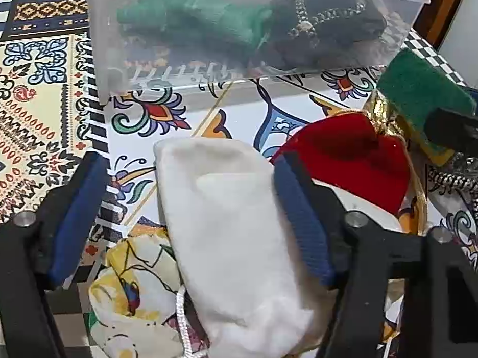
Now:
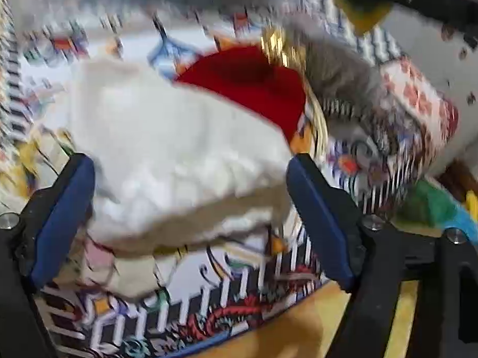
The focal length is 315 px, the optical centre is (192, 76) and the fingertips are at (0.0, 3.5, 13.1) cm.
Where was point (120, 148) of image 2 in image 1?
[234, 255]
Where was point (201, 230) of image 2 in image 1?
[318, 335]
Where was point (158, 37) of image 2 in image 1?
[263, 105]
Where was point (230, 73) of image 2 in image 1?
[336, 147]
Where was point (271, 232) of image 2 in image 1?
[384, 319]
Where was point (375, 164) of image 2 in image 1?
[472, 236]
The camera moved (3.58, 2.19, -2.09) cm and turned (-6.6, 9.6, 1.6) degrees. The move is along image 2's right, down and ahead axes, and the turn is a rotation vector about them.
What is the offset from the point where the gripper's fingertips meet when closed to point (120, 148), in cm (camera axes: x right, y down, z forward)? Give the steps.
In image 1: (234, 255)
Lens distortion: too large to triangulate
Estimated depth ~ 12.8 cm
Right of the camera = (x - centre x) * depth / focal length = (120 - 192) * 12.8 / 315 = -2.9 cm
Down from the camera = (y - centre y) * depth / focal length = (148 - 76) * 12.8 / 315 = 2.9 cm
Offset = (right, down, depth) - fingertips = (-2.9, 2.9, 12.8) - (0.0, 3.5, 13.1) = (-2.9, -0.6, -0.3) cm
Between the fingers? maybe
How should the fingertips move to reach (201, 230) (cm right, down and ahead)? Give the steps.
In image 1: (318, 335)
Lens distortion: too large to triangulate
Estimated depth ~ 12.5 cm
Right of the camera ~ 0.4 cm
Down from the camera ~ 6.7 cm
Offset = (right, down, depth) - fingertips = (0.4, 6.7, 12.5) - (0.0, 3.5, 13.1) = (0.4, 3.2, -0.6) cm
Between the fingers? no
